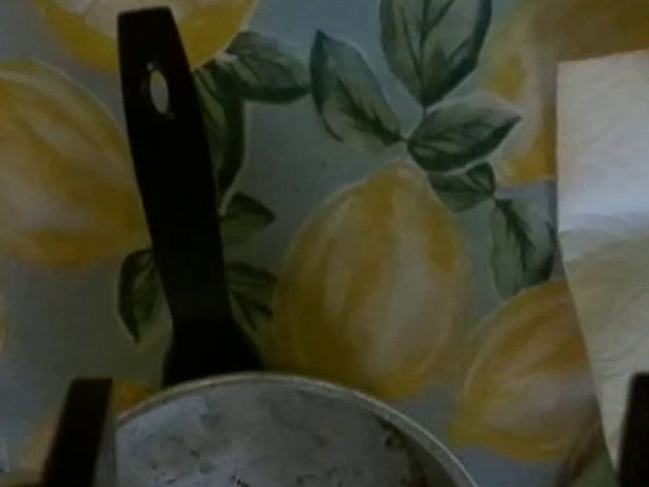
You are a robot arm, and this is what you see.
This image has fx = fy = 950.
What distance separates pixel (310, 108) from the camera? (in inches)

12.5 in

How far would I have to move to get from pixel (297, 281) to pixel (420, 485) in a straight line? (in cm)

8.7 cm

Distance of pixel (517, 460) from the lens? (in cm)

35.6 cm

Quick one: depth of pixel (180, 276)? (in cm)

27.0 cm

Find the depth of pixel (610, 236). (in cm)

33.9 cm

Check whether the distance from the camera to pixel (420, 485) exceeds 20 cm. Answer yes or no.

yes

